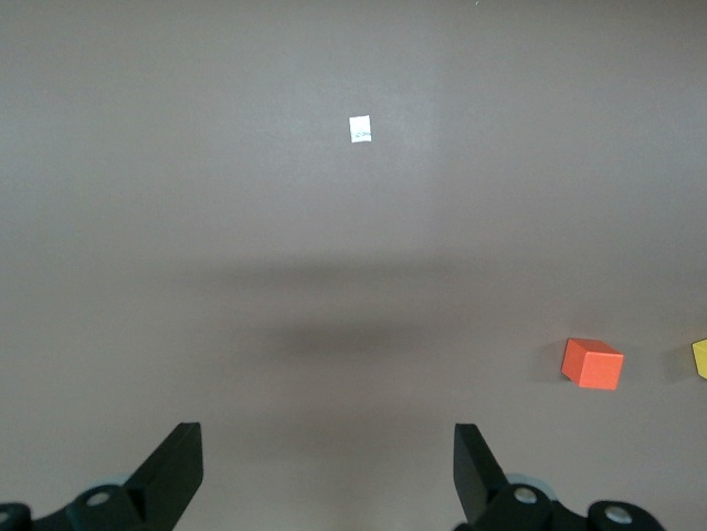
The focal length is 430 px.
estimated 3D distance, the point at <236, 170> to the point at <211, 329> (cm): 20.8
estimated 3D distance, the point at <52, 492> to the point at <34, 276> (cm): 31.7
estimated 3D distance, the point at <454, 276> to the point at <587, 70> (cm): 29.4
